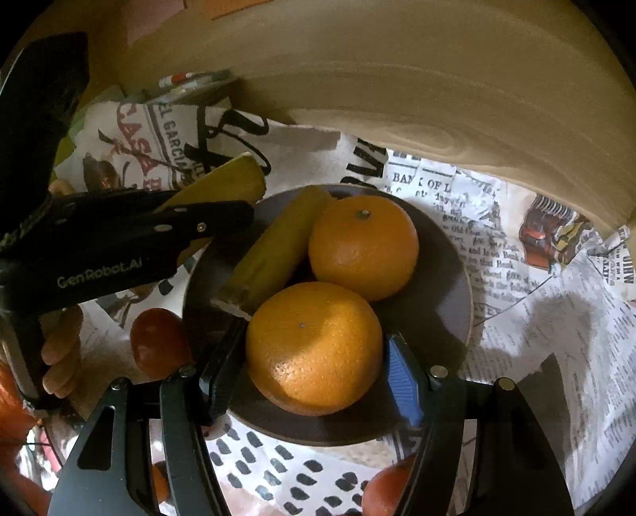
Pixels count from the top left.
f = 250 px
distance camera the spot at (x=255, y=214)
Looks like 19.9 cm.
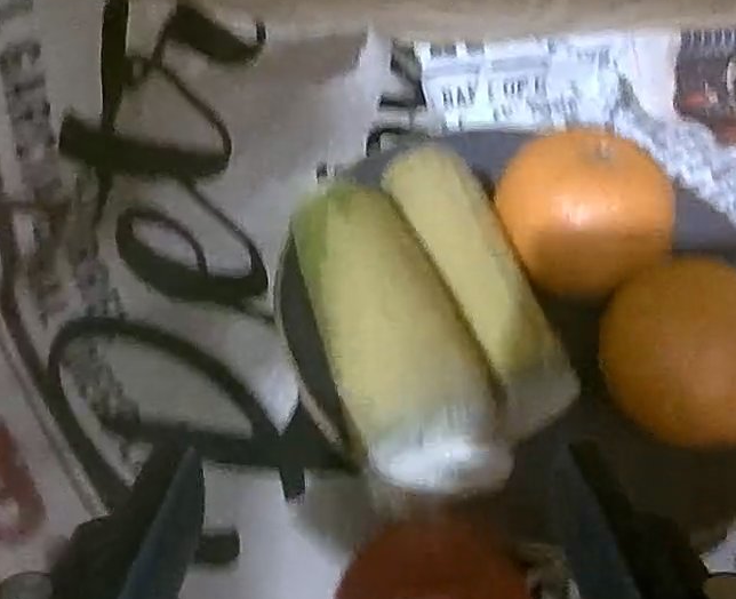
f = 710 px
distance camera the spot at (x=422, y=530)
Looks like 15.8 cm.
